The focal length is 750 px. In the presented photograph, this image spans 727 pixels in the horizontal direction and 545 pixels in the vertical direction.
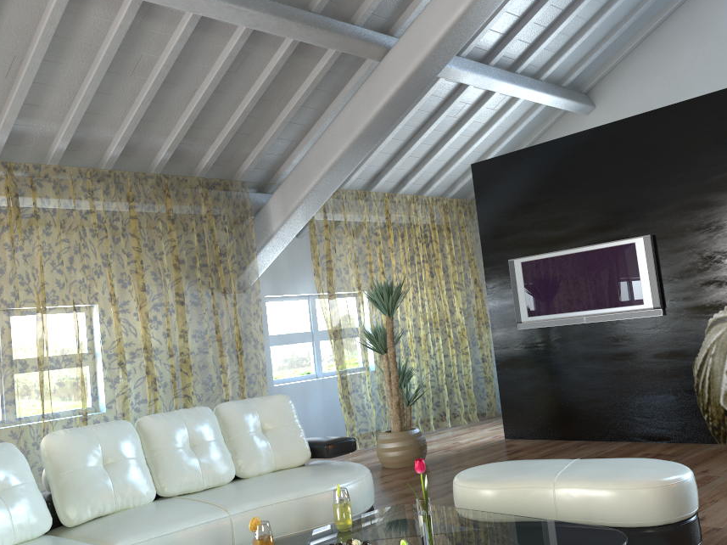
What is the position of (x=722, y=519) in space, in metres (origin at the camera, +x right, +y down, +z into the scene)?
(1.77, 1.21, 3.73)

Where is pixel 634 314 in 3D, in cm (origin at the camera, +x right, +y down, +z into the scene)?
(218, 34, 605)

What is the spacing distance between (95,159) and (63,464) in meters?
3.10

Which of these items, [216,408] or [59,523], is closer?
[59,523]

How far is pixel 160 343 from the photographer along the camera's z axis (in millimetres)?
11027

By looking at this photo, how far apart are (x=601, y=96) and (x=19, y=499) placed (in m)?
6.92

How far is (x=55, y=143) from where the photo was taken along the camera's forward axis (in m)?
5.46

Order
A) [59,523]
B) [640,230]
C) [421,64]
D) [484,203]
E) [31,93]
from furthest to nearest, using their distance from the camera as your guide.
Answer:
[484,203]
[640,230]
[421,64]
[31,93]
[59,523]

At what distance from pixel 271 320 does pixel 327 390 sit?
1.00 m

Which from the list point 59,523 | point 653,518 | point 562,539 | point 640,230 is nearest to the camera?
point 562,539

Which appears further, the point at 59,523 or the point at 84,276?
the point at 84,276

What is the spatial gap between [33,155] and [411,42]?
292cm

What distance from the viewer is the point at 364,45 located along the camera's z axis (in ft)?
18.4

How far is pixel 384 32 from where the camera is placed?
6.00 meters

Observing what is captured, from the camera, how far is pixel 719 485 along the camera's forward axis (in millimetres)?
4408

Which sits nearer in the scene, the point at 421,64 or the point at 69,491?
the point at 69,491

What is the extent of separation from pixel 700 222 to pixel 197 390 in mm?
7640

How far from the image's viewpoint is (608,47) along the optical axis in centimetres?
765

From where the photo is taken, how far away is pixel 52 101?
515 cm

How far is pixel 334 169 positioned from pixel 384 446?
233 centimetres

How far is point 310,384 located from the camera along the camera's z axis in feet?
26.4

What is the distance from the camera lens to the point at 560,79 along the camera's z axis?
7.78 meters

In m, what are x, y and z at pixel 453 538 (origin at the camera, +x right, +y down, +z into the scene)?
(0.33, 0.98, 2.78)
